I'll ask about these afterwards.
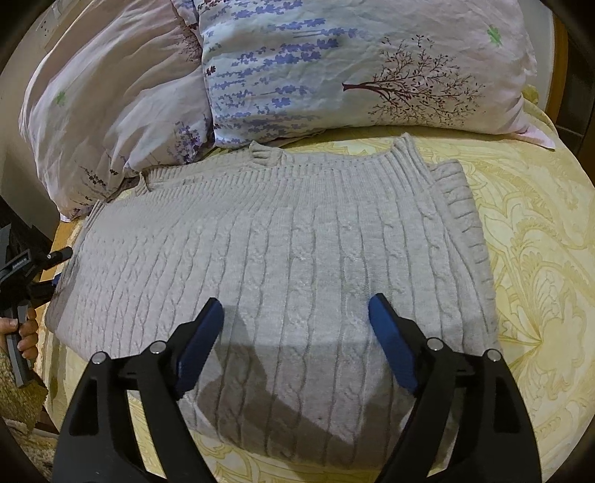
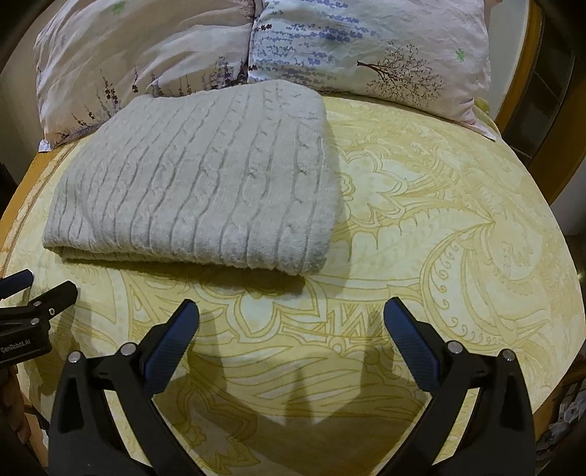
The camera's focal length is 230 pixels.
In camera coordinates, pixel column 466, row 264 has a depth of one hundred twenty-six millimetres.
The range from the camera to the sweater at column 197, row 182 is one hundred six millimetres.
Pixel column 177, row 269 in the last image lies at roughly one hundred seventeen millimetres from the camera.
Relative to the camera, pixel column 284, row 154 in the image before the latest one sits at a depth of two hundred three millimetres.
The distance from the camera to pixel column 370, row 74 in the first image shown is one hundred forty-eight millimetres.
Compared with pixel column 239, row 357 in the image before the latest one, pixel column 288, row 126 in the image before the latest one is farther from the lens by one hundred one millimetres.
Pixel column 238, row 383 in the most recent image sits eighty-seven millimetres from the camera.
